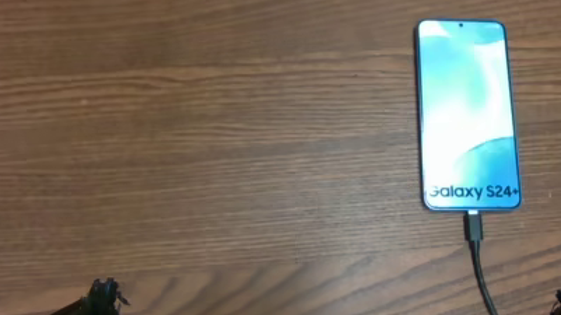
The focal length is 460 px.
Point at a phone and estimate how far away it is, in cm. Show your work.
Location: (466, 95)
Edge pixels: (464, 19), (472, 208)
Size in the image = √((472 − 464)² + (208 − 19)²) = 189 px
Physical size ≈ 15.6 cm
Depth = focal length × physical size / size in the image = 460 × 15.6 / 189 = 38.0 cm
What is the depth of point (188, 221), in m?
0.333
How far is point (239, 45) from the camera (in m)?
0.368
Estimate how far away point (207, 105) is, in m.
0.355
